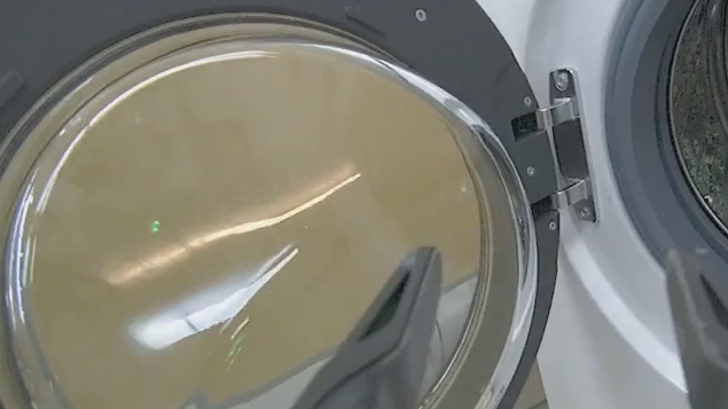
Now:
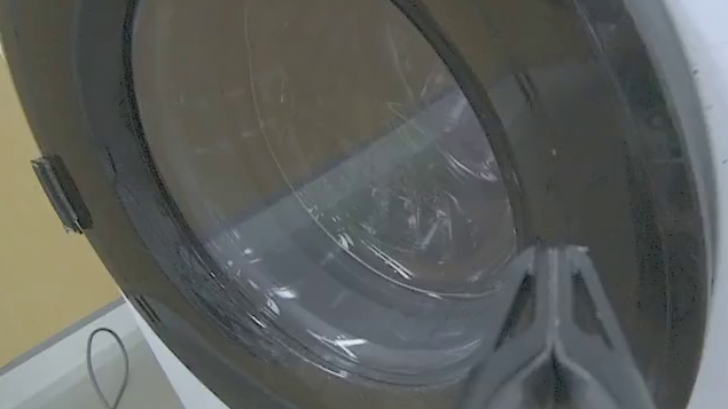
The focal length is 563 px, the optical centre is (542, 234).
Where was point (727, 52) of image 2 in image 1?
out of view
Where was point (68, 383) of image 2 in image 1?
hidden
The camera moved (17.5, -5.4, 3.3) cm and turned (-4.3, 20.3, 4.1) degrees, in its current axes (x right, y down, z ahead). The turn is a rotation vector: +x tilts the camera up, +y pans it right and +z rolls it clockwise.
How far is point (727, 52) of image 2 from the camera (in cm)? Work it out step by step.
In image 1: out of view, so can't triangulate
Depth by eye ≈ 21.6 cm
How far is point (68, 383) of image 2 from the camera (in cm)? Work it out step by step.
In image 1: hidden, so can't triangulate
Depth by eye ≈ 98.4 cm
